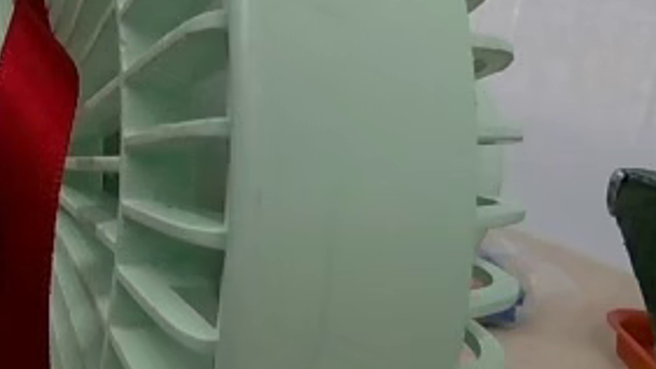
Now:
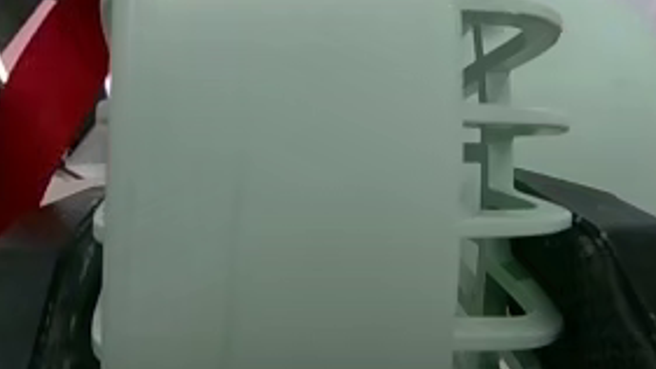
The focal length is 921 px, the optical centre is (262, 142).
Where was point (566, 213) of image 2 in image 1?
on the gripper
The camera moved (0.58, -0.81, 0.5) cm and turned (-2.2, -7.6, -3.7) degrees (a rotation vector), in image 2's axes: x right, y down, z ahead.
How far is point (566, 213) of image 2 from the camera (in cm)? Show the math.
In image 1: it moves with the camera, so can't triangulate
Depth ≈ 7.8 cm
